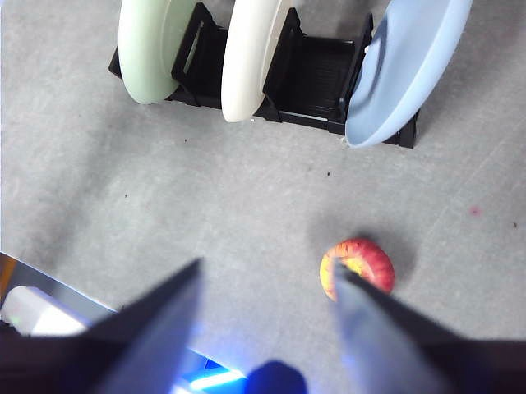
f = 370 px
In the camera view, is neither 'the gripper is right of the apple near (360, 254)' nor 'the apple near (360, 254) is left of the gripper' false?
no

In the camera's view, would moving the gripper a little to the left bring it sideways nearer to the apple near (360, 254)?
no

